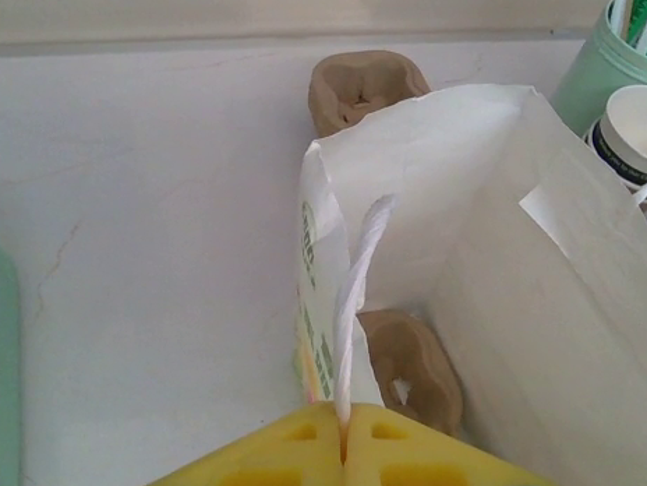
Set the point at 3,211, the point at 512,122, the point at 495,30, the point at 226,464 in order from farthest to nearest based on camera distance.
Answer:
1. the point at 495,30
2. the point at 3,211
3. the point at 512,122
4. the point at 226,464

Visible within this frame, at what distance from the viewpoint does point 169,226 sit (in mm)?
493

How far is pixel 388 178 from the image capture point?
10.24 inches

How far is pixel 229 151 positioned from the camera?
0.544m

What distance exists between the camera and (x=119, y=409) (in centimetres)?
40.9

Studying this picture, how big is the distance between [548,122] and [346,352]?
190mm

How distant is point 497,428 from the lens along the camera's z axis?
35.3 cm

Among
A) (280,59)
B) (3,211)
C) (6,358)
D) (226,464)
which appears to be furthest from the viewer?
(280,59)

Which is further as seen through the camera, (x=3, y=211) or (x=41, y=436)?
(x=3, y=211)

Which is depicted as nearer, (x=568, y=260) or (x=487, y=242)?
(x=568, y=260)

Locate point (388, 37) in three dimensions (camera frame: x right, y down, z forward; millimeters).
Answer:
(81, -256, 673)

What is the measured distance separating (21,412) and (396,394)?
0.907 feet

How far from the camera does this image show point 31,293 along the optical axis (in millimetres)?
449

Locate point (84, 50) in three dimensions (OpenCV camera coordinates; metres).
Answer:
(-0.265, -0.213, 0.606)

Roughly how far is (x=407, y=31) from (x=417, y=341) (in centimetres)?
43.9

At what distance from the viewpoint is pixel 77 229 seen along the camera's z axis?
48.3cm

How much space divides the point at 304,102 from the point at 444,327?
30.7 centimetres

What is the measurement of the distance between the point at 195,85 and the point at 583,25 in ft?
1.724

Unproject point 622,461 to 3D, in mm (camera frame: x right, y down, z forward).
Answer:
(135, 98, 244)

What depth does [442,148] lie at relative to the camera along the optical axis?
0.256 m

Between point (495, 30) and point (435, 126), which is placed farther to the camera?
point (495, 30)

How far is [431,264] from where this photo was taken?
35.5 centimetres

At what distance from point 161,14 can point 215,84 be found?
11.4cm
